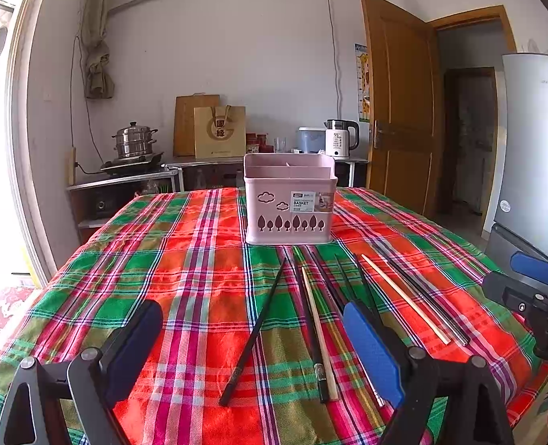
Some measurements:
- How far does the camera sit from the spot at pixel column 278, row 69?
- 1.54 meters
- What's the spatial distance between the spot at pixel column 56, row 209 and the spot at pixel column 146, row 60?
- 1.20 meters
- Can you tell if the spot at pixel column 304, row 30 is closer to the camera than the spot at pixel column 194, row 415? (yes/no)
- no
